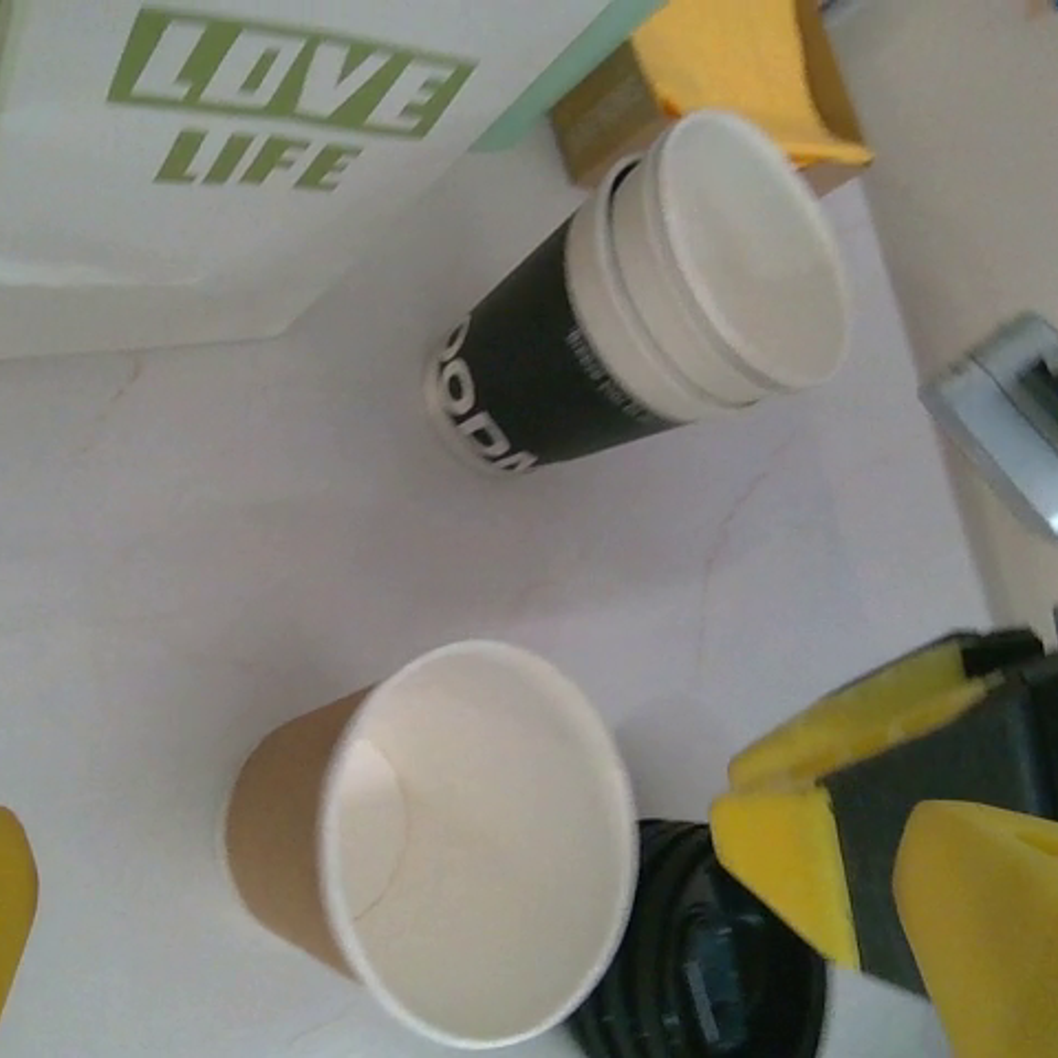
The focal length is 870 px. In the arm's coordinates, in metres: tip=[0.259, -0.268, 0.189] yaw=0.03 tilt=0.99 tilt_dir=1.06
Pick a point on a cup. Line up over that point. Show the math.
Cup: pixel (452, 856)
Going straight down, the gripper lands at: (57, 847)
Error right in the image: about 0.108 m
Error up in the image: about -0.003 m
Image right, in the arm's axes = (cos(yaw), sin(yaw)) = (cos(0.03), sin(0.03)) = (1.000, 0.030)
Image up, in the arm's axes = (-sin(yaw), cos(yaw)) = (-0.030, 1.000)
Move = error right * image right + error up * image up = 0.108 * (1.000, 0.030) + (-0.003) * (-0.030, 1.000) = (0.108, 0.000) m
Goal = tip + move = (0.259, -0.268) + (0.108, 0.000) = (0.367, -0.268) m
Length of the move = sqrt(0.108^2 + 0.000^2) = 0.108 m
Lined up before the move (within 0.02 m)? 0.108 >= 0.02, so no
